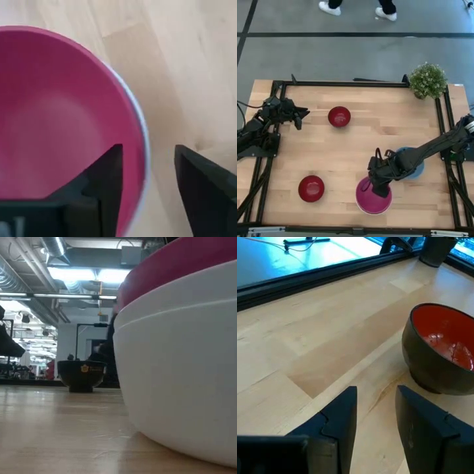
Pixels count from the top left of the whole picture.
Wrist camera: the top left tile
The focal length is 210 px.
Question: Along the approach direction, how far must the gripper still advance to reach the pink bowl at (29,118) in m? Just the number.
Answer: 0.062

